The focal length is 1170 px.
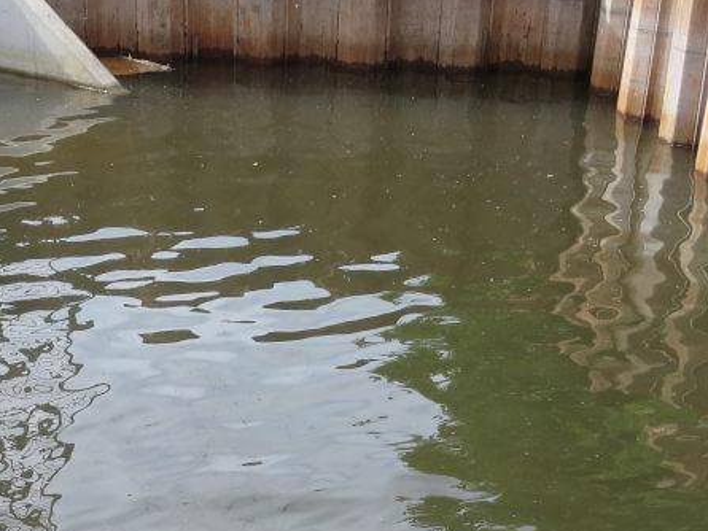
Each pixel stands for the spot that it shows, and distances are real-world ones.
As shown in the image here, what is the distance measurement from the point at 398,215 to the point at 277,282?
1.42 meters

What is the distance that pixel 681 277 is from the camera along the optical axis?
7.41 metres

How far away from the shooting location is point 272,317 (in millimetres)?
6527

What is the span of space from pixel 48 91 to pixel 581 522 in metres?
7.09

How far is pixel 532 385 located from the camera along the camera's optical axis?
6.03 meters

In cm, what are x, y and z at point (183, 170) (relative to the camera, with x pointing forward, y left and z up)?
(868, 128, 71)

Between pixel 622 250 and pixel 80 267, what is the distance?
3.49 m

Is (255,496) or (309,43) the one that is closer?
(255,496)

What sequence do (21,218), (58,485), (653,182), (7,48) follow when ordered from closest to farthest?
1. (58,485)
2. (21,218)
3. (653,182)
4. (7,48)

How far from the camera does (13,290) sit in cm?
663

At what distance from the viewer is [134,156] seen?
8.91m

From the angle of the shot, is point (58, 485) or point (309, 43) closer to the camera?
point (58, 485)

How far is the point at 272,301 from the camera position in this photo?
6.72 metres

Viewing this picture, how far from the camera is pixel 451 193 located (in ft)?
28.0

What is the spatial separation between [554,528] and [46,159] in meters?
5.29

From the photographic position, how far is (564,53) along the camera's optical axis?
1132cm

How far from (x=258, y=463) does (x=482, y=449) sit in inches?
40.7

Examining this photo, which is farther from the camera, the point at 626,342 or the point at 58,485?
the point at 626,342

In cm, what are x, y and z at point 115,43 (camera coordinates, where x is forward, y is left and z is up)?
(1177, 245, 228)

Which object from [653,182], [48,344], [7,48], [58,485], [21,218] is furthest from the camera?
[7,48]

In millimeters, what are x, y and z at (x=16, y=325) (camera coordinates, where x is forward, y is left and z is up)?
(6229, 1824, -324)

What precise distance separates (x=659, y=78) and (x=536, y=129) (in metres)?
1.14

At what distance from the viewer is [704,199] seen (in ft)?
28.5
